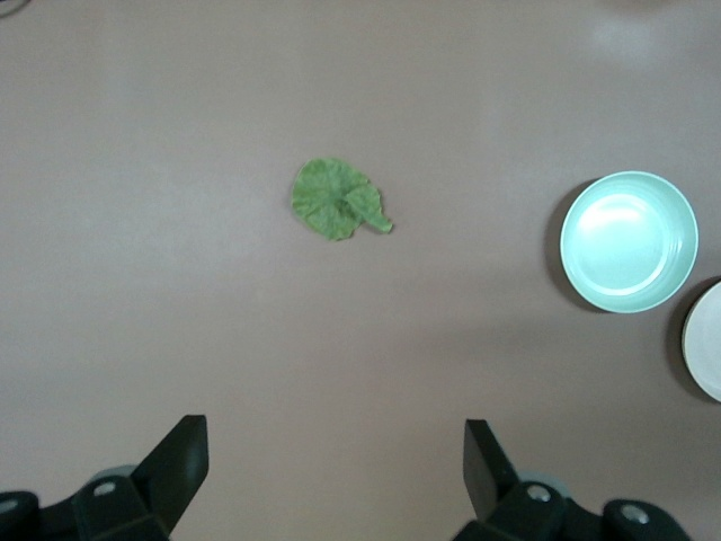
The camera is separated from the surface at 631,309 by 0.618 m.
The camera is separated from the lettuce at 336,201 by 0.612 m.
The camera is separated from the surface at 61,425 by 0.626 m.
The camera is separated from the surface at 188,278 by 0.618 m.
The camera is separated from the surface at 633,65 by 0.617 m.
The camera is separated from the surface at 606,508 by 0.099 m.
